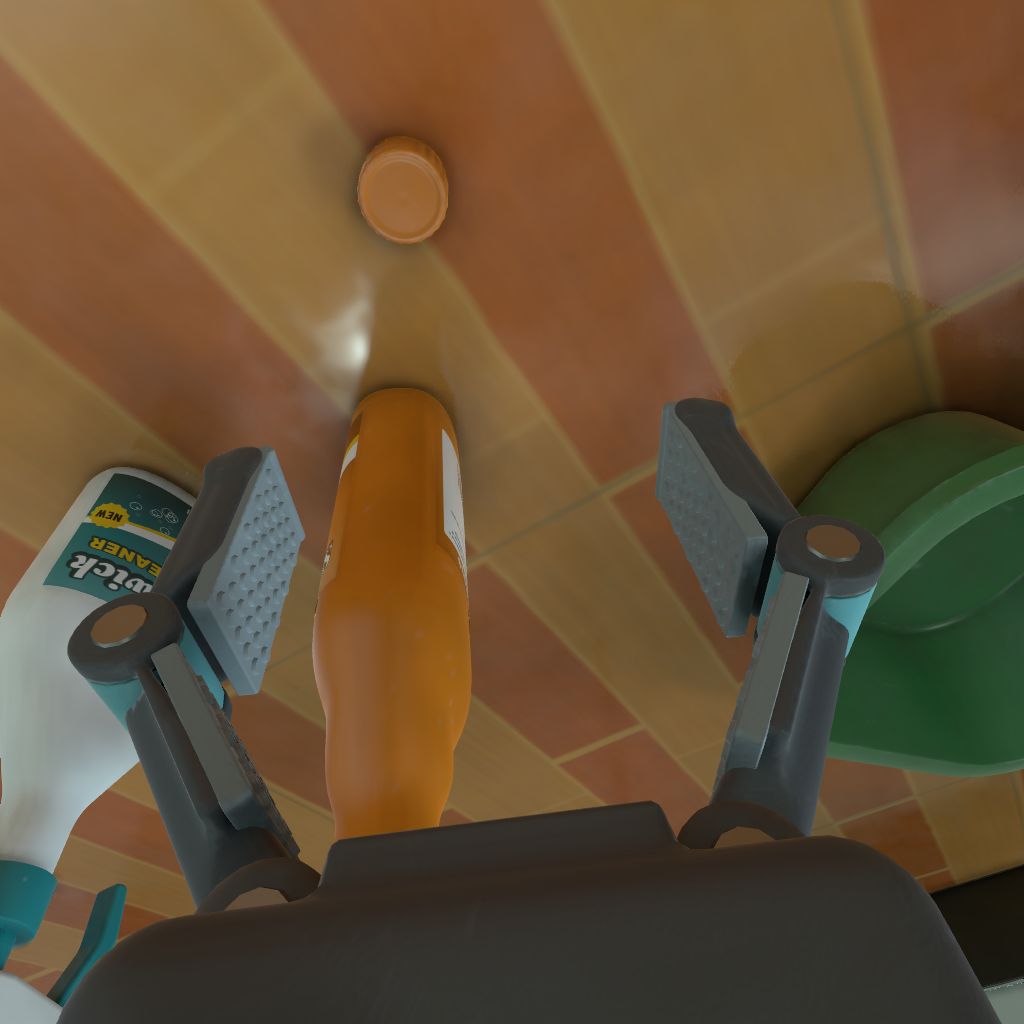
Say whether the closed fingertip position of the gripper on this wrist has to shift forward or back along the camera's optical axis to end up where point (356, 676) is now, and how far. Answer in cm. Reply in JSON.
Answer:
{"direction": "forward", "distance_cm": 8.7}

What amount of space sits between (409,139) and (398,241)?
4.2 centimetres

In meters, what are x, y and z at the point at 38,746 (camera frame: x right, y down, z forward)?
(-0.193, 0.096, 0.264)

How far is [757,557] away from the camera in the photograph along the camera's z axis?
0.103 metres

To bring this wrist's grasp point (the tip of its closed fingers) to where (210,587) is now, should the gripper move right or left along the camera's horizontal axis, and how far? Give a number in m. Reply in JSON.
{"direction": "left", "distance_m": 0.040}

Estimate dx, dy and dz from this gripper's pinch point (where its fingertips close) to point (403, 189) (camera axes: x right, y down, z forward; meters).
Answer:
(-0.039, -0.132, 0.140)

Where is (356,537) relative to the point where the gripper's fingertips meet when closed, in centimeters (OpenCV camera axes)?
(-5.5, 1.5, 12.3)

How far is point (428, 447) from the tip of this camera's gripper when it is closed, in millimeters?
185

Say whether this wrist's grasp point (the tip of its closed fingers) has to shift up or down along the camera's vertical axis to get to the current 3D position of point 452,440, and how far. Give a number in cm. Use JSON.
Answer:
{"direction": "up", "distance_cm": 3.4}

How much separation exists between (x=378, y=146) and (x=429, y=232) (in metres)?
0.040

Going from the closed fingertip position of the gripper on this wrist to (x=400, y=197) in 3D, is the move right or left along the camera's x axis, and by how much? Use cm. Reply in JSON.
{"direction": "left", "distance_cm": 4.0}

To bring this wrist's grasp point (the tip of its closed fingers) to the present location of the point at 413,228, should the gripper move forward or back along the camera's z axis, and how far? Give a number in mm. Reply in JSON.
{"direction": "forward", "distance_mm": 150}

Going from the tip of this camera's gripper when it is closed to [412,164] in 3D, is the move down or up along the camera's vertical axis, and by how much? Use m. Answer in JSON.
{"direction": "up", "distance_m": 0.140}

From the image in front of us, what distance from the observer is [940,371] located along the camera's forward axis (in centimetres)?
38.7

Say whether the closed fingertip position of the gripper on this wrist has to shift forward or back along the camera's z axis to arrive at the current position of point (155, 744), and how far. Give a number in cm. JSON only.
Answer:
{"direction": "back", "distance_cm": 4.9}

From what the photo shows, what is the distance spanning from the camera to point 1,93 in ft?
0.857

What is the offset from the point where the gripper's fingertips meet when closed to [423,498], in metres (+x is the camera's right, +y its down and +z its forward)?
(-0.031, -0.001, 0.146)

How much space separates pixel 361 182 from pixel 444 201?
3.5 cm

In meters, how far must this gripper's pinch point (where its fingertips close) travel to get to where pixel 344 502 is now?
0.162

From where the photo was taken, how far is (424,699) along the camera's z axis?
225 mm
